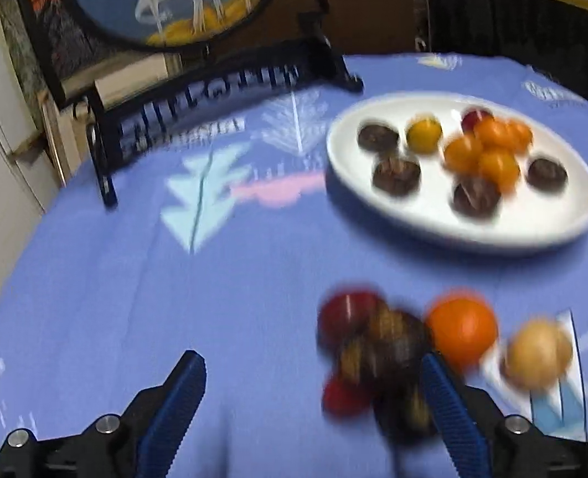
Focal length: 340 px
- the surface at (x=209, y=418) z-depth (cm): 16.7
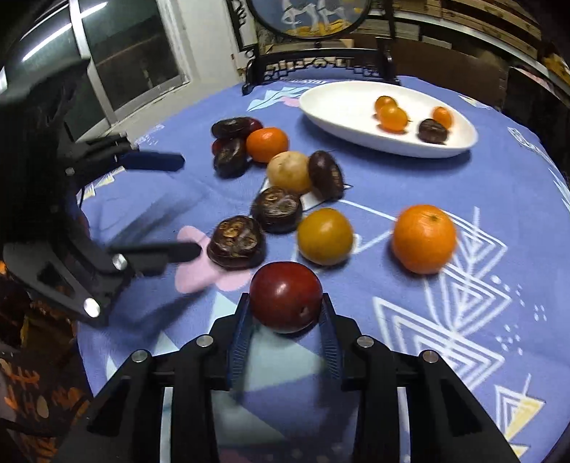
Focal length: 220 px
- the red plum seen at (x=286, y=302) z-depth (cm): 9.9
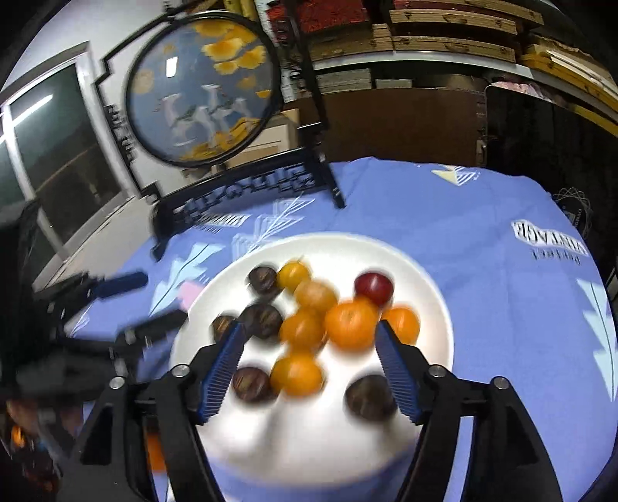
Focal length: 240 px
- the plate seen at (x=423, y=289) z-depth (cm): 19.8
